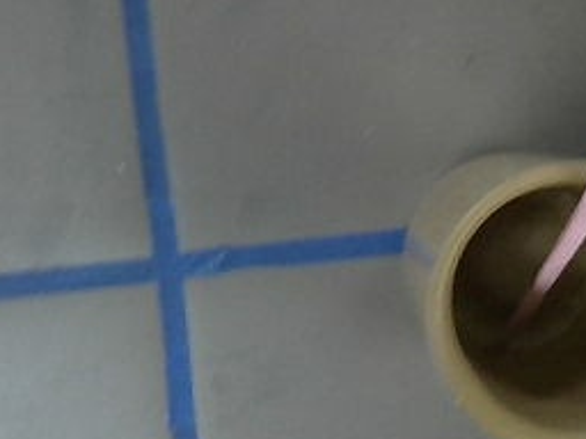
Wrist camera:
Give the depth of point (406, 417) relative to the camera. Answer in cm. 41.9 cm.
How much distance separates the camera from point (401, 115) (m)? 0.409 m.
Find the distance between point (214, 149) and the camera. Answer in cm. 41.4 cm.
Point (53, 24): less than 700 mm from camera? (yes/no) Yes.
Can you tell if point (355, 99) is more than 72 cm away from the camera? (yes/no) No.
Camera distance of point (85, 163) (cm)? 41.7 cm.
